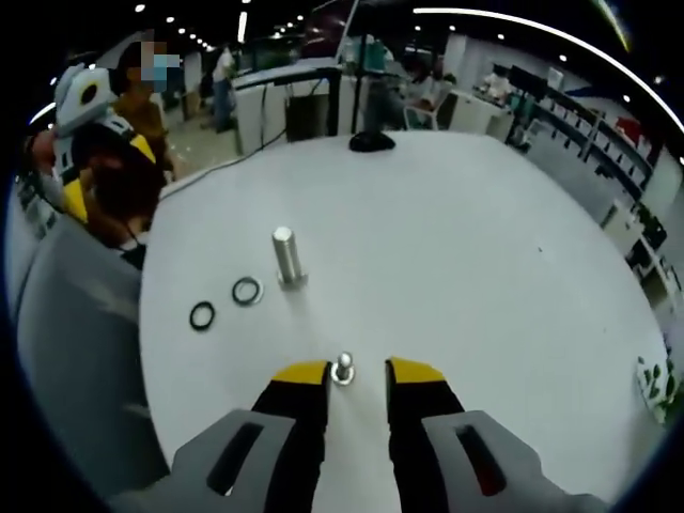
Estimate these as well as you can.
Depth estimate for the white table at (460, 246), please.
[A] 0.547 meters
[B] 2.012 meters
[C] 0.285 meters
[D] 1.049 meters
[C] 0.285 meters
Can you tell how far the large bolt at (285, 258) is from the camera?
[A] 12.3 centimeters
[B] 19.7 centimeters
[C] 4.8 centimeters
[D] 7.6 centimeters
[B] 19.7 centimeters
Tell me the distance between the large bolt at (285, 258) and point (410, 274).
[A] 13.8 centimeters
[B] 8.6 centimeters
[A] 13.8 centimeters
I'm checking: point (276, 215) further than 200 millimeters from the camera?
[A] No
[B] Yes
[B] Yes
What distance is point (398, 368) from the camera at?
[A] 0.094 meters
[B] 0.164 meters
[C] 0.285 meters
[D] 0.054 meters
[A] 0.094 meters
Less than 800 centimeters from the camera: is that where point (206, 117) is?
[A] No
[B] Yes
[B] Yes
